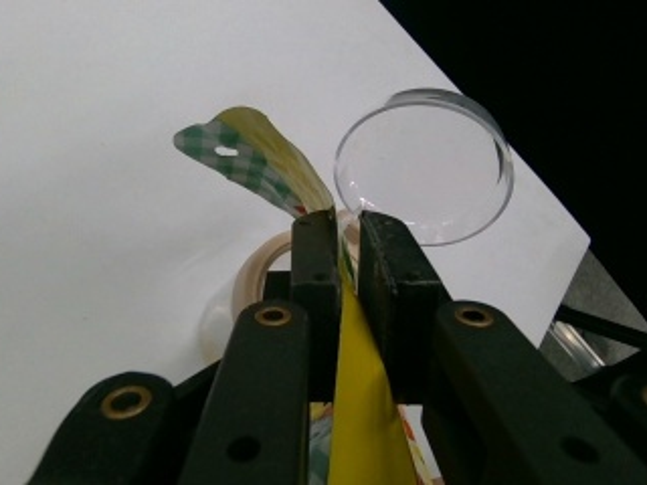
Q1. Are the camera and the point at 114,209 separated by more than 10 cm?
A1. yes

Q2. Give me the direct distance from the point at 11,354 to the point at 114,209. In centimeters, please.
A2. around 10.3 cm

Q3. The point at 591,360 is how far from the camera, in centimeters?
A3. around 141.1 cm

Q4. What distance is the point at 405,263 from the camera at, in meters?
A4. around 0.091 m

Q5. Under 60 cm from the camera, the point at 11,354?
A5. yes

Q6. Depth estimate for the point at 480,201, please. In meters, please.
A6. around 0.202 m

